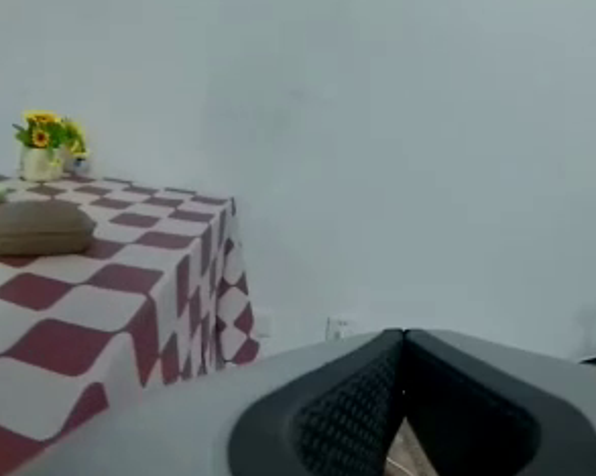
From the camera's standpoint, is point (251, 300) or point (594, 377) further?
point (251, 300)

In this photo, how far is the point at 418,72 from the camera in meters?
0.714

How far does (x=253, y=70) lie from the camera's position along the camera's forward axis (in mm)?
737

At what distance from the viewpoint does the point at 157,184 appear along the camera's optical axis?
2.765 ft

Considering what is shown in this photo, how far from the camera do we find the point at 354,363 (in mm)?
90

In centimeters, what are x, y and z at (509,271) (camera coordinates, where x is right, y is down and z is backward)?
(73.3, 14.6, -92.0)

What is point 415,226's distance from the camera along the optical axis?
86.6 cm

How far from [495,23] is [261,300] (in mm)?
1107

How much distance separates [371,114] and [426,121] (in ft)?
0.533

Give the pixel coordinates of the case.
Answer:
(35, 228)

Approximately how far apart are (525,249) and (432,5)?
888mm

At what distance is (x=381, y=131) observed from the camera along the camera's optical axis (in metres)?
0.776

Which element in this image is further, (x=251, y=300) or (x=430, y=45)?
(x=251, y=300)

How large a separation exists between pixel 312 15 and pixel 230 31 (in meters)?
0.214

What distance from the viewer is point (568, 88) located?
687mm

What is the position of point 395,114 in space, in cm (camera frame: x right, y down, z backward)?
(25.3, -33.6, -75.8)

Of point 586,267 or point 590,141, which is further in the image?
point 586,267

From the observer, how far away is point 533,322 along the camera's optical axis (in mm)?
1002
